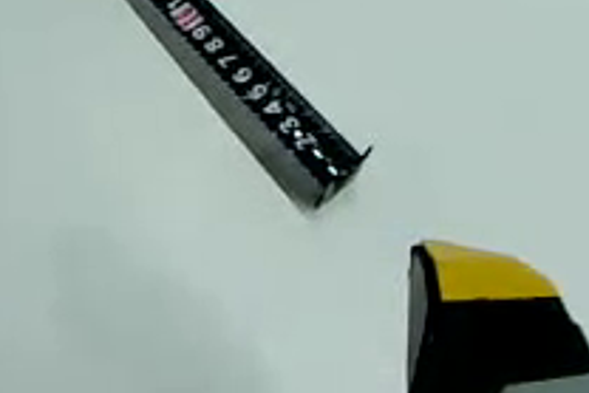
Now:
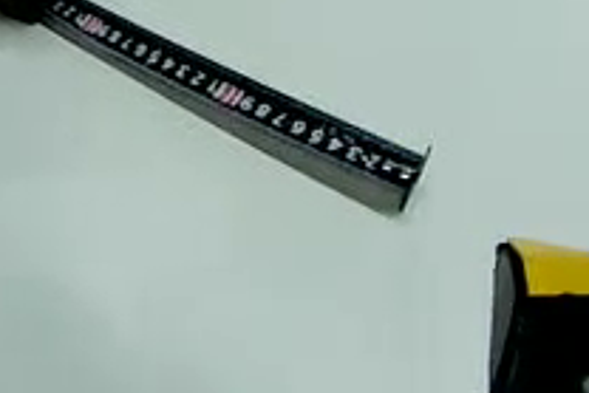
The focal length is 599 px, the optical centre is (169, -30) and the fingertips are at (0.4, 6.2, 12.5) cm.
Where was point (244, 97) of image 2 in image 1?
[201, 24]
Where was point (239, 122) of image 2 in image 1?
[184, 51]
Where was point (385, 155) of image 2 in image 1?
[321, 138]
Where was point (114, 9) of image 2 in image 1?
out of view
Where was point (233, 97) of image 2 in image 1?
[189, 21]
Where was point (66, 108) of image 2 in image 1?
out of view
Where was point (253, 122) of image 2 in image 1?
[198, 56]
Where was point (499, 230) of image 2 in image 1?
[423, 232]
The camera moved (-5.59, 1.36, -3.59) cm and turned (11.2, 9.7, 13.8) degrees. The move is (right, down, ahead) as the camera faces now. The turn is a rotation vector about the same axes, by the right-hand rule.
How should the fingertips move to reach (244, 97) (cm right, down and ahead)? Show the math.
Same point in image 1: (201, 24)
Lens distortion: small
With the camera's turn undone = (201, 24) rotated by (-11.2, -9.7, -13.8) degrees = (126, 148)
Disparity in x = 126 - 244 = -118 px
Pixels from centre = 126 - 169 = -43 px
Depth = (focal length * move right - pixels from centre * move ahead) / disparity = (599 * (-5.59) - (-43) * (-3.59)) / (-118) = (-3348.41 - 154.37) / (-118) = -3502.78 / (-118) = 29.7 cm
Right of the camera ~ 3.8 cm
Down from the camera ~ 6.5 cm
From the fingertips = (right, down, depth) - fingertips = (3.8, 6.5, 29.7) - (0.4, 6.2, 12.5) = (3.4, 0.3, 17.2) cm
If I closed now, would that point be between the fingertips? no
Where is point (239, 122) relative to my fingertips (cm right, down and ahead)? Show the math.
Same point in image 1: (184, 51)
Lens distortion: small
With the camera's turn undone = (184, 51) rotated by (-11.2, -9.7, -13.8) degrees = (116, 182)
Disparity in x = 116 - 239 = -123 px
Pixels from centre = 116 - 169 = -53 px
Depth = (focal length * move right - pixels from centre * move ahead) / disparity = (599 * (-5.59) - (-53) * (-3.59)) / (-123) = (-3348.41 - 190.27) / (-123) = -3538.68 / (-123) = 28.8 cm
Right of the camera ~ 3.5 cm
Down from the camera ~ 7.6 cm
From the fingertips = (right, down, depth) - fingertips = (3.5, 7.6, 28.8) - (0.4, 6.2, 12.5) = (3.1, 1.4, 16.3) cm
If I closed now, would that point be between the fingertips? no
